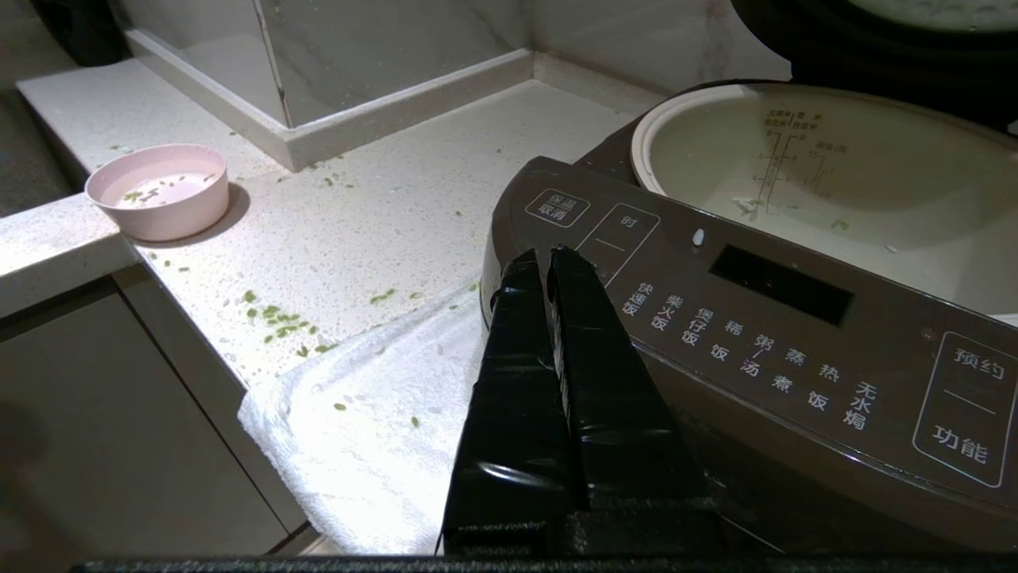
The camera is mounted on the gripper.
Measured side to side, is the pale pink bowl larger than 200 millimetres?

No.

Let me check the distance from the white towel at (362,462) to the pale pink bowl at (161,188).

389 millimetres.

